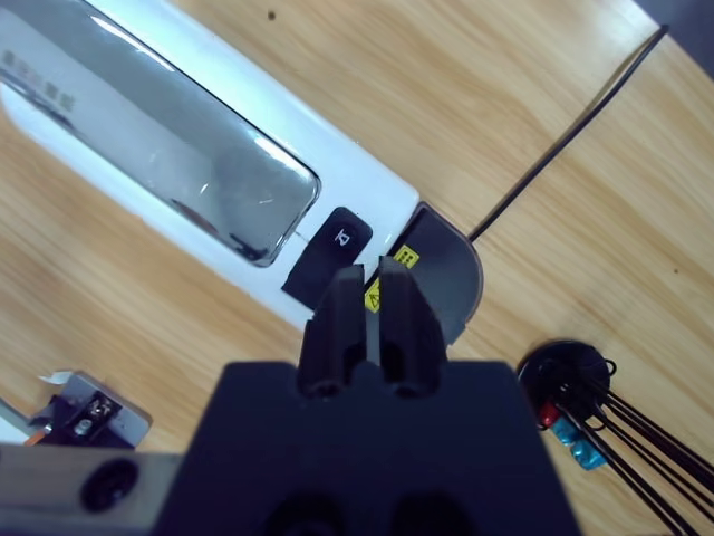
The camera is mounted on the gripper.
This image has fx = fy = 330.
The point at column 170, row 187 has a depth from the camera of 6 in.
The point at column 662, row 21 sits 13 in from the camera.
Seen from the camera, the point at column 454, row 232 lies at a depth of 8 in.
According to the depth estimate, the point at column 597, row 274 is 15 in from the camera.
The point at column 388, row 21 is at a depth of 13 in.
